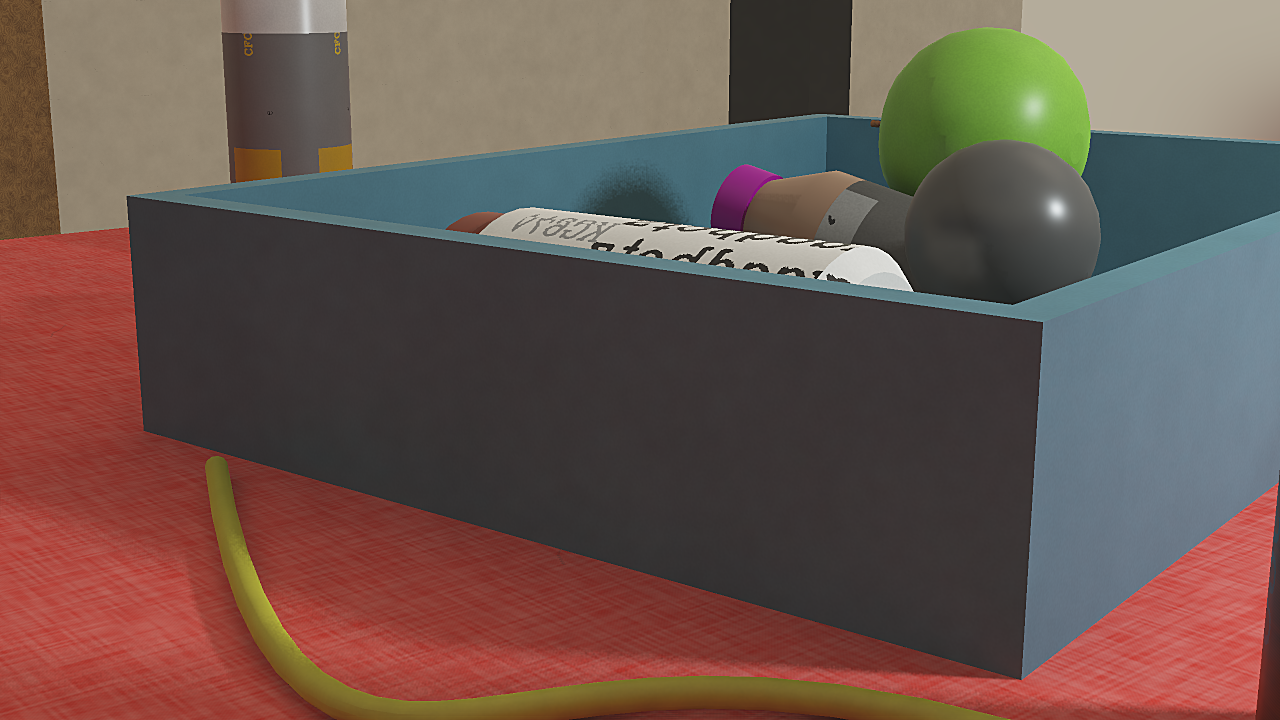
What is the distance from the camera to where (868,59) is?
544.4cm

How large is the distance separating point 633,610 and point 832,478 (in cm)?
5.6

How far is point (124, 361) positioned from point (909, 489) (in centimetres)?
36.5

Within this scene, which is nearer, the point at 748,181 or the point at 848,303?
the point at 848,303

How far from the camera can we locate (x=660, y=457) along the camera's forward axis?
1.233ft

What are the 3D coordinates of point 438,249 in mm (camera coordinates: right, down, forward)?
(-52, -28, 409)

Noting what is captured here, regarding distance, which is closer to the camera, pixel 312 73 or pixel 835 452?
pixel 835 452

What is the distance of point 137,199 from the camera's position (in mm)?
487

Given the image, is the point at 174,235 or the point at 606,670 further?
the point at 174,235

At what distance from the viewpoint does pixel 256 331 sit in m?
0.462

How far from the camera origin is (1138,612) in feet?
1.188

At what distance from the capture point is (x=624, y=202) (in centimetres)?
66.4

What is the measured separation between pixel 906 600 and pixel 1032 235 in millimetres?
145

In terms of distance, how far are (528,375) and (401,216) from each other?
0.608 feet

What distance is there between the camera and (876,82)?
5.490 meters

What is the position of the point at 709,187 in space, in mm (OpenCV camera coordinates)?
(31, -77, 710)

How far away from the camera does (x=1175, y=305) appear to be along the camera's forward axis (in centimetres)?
36.7
